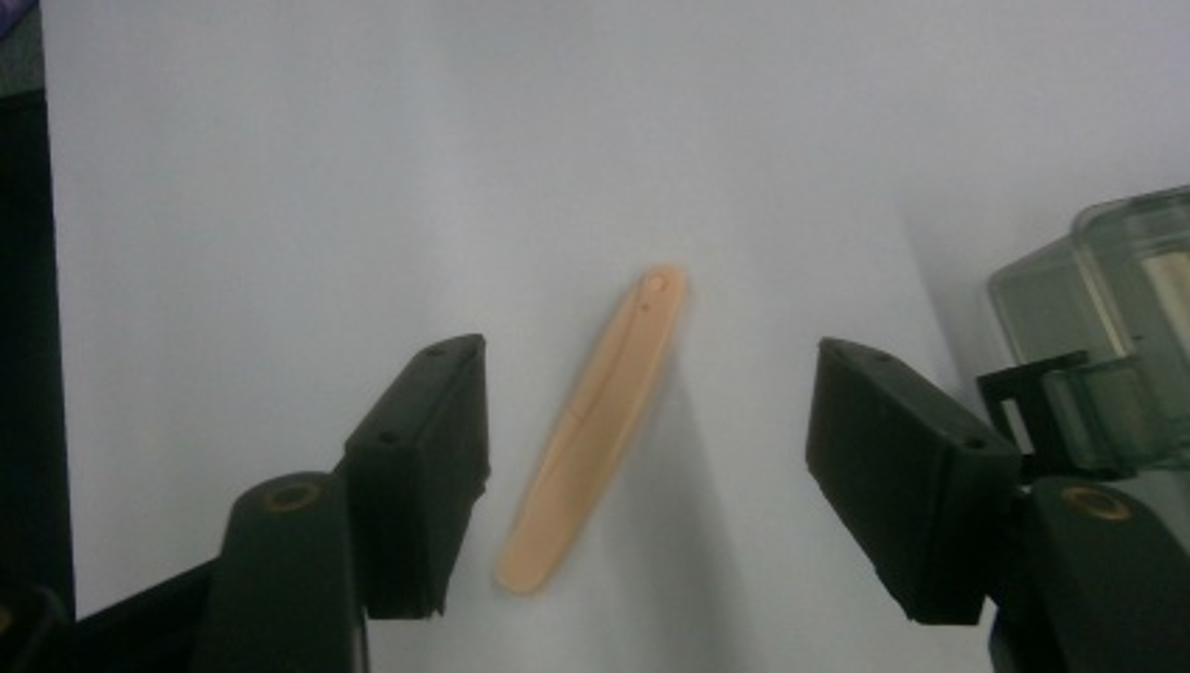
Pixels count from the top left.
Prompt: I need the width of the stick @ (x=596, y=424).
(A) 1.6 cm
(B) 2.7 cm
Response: (A)

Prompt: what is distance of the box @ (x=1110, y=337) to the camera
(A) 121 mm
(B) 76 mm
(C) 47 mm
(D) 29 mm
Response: (A)

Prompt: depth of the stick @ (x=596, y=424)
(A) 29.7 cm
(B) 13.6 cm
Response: (B)

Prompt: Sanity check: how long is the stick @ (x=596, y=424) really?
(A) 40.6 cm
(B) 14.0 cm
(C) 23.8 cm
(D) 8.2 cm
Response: (D)

